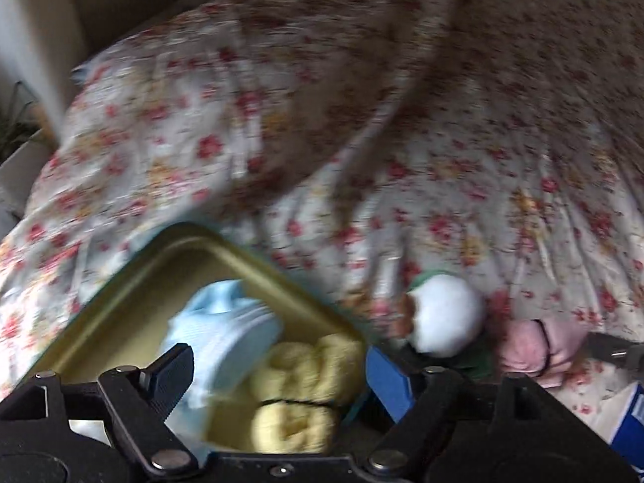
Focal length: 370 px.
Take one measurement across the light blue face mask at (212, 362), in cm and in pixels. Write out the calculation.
Actual size: about 5.8 cm
Edges: (168, 329), (240, 383)
Size in pixels = sqrt((240 - 168)^2 + (383 - 329)^2) = 90 px
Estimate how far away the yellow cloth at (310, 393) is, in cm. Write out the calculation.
Actual size: about 6.6 cm
Edges: (254, 394), (357, 393)
Size in pixels = sqrt((357 - 254)^2 + (394 - 393)^2) = 103 px
Depth = focal length * actual size / size in pixels = 370 * 6.6 / 103 = 23.7 cm
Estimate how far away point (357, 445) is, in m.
0.239
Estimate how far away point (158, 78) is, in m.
0.306
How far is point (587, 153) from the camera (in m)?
0.342
